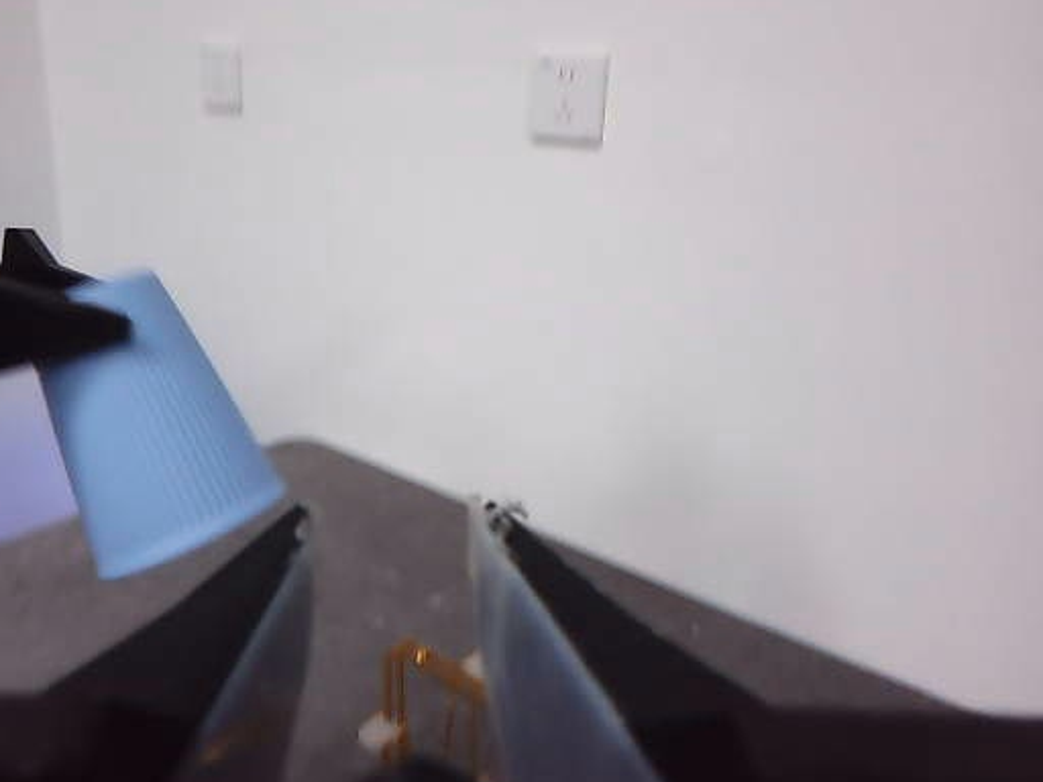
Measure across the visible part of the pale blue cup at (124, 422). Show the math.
Real span ≈ 6.0 cm
Edge pixels: (62, 454), (216, 376)
Span in pixels = sqrt((216 - 62)^2 + (454 - 376)^2) = 173 px
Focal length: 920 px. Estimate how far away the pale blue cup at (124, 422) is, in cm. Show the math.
Distance from the camera = focal length * real span / span in pixels = 920 * 6.0 / 173 = 31.9 cm
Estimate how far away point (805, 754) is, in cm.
5.6
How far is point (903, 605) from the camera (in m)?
0.82
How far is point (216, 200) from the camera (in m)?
1.28
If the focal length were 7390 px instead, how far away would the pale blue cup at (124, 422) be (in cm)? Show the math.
Distance from the camera = focal length * real span / span in pixels = 7390 * 6.0 / 173 = 256.3 cm
